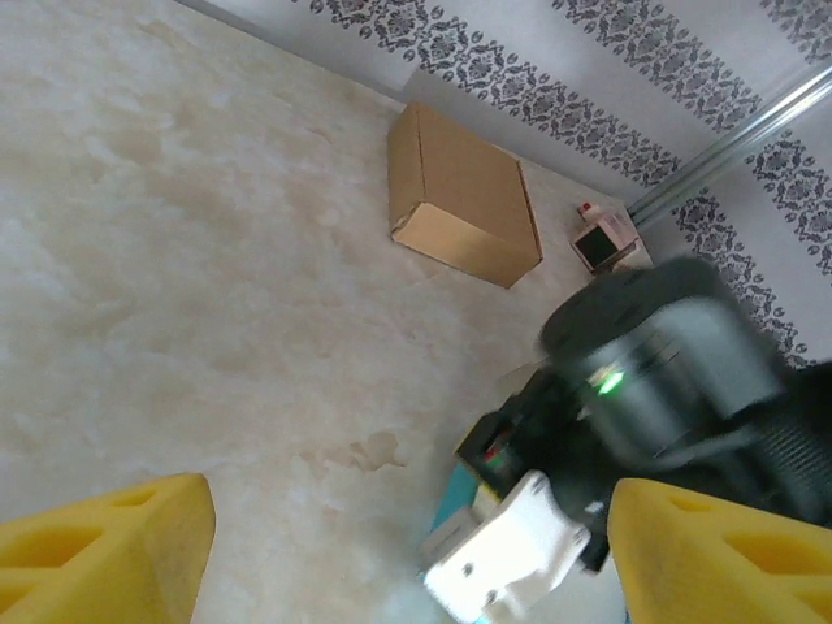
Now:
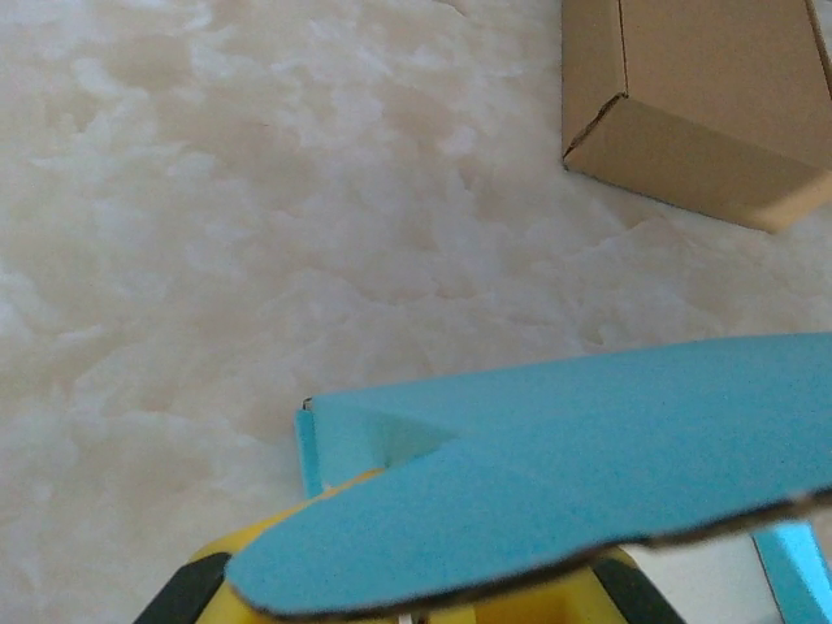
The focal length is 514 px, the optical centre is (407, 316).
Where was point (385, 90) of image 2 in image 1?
[284, 182]
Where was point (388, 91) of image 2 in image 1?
[286, 183]
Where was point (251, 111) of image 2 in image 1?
[203, 184]
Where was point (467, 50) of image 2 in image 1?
[332, 164]
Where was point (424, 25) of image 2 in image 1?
[306, 145]
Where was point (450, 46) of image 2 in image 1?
[322, 160]
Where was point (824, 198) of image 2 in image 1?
[528, 268]
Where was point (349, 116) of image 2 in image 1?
[263, 195]
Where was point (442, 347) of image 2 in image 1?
[326, 332]
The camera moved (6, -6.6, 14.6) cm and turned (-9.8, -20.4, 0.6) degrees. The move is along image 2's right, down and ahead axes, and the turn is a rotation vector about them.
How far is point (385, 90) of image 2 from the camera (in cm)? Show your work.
Match in image 1: (284, 182)
Lens distortion: small
Corrected for the turn = (284, 182) rotated by (9.8, 20.4, -0.6) degrees = (466, 86)
Disparity in x = 466 - 385 = 81 px
Pixels from centre = 466 - 407 = 59 px
Depth = (focal length * move right - pixels from centre * move ahead) / disparity = (514 * 6 - 59 * 14.6) / 81 = (3084 - 861.4) / 81 = 2222.6 / 81 = 27.4 cm
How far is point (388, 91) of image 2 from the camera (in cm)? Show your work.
Match in image 1: (286, 183)
Lens distortion: small
Corrected for the turn = (286, 183) rotated by (9.8, 20.4, -0.6) degrees = (468, 87)
Disparity in x = 468 - 388 = 80 px
Pixels from centre = 468 - 407 = 61 px
Depth = (focal length * move right - pixels from centre * move ahead) / disparity = (514 * 6 - 61 * 14.6) / 80 = (3084 - 890.6) / 80 = 2193.4 / 80 = 27.4 cm
